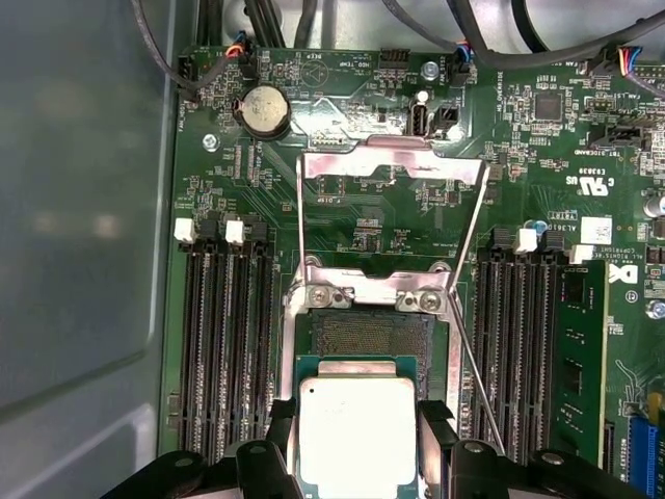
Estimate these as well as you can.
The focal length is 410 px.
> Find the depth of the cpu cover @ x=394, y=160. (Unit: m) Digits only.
0.129
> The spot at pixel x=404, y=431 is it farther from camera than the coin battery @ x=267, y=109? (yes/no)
No
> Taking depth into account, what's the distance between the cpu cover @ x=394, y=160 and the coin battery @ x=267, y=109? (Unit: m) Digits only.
0.074
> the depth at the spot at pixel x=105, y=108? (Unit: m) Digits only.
0.134
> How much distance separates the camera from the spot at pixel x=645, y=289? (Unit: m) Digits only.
0.174
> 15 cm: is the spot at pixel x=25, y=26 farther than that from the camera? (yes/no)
No
